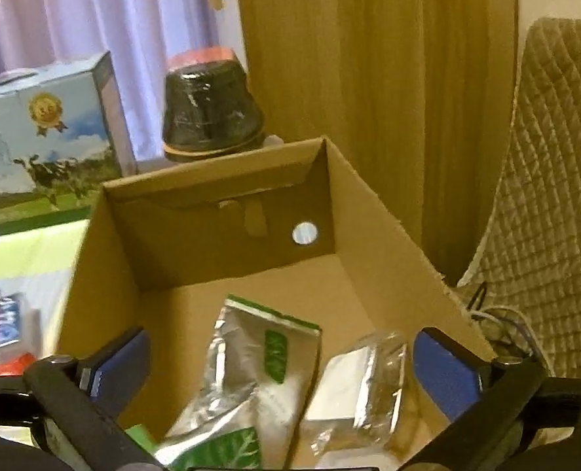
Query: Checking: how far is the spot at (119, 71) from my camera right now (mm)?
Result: It's 1396 mm away.
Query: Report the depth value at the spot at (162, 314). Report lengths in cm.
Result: Depth: 44.8 cm.
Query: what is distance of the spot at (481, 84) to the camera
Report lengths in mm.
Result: That's 817 mm.
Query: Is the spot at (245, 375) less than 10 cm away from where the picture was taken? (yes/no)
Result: No
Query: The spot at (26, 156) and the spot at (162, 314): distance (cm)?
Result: roughly 29.9 cm
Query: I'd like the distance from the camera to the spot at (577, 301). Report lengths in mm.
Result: 636 mm.
